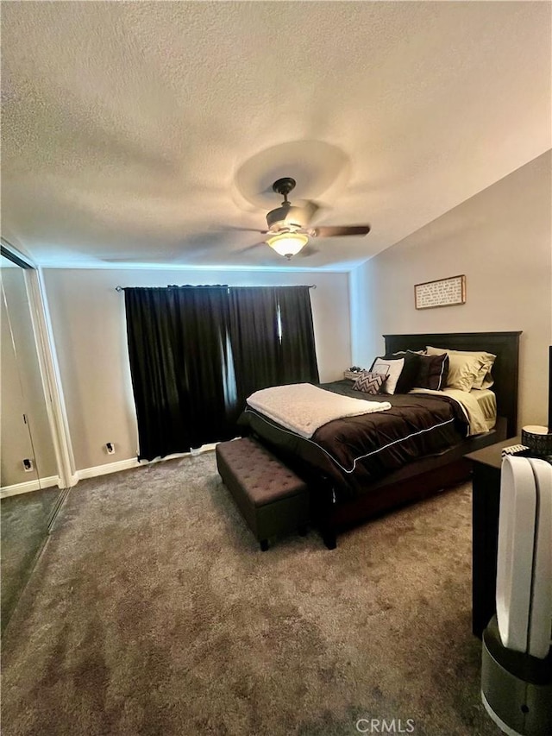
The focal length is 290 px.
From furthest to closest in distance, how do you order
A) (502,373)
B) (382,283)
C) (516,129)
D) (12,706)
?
(382,283) > (502,373) > (516,129) > (12,706)

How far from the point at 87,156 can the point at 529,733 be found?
3107 mm

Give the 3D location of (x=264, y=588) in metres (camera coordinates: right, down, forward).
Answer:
(-0.07, 1.31, 1.71)

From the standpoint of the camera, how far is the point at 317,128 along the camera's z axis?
61.9 inches

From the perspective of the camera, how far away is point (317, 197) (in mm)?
2207

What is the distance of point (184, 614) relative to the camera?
1.58 metres

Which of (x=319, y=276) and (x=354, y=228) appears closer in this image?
(x=354, y=228)

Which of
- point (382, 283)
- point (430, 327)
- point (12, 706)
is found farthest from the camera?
point (382, 283)

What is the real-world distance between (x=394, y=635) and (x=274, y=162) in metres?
2.63

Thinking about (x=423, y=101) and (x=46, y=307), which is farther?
(x=46, y=307)

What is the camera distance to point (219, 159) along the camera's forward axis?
171 centimetres

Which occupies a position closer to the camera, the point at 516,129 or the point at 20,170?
the point at 20,170

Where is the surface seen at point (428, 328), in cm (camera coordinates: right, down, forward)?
(185, -48, 347)

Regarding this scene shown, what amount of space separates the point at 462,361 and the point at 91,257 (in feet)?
13.0

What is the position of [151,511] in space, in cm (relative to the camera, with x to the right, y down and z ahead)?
(-114, 131, 261)

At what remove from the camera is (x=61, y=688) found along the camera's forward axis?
50.3 inches

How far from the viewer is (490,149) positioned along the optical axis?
209 cm

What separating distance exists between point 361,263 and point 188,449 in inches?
144

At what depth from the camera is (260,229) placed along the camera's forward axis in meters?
2.71

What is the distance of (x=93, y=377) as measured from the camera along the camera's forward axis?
3.40m

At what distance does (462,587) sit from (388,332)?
120 inches

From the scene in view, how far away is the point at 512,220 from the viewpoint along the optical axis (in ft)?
8.36

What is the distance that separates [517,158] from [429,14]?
177 centimetres
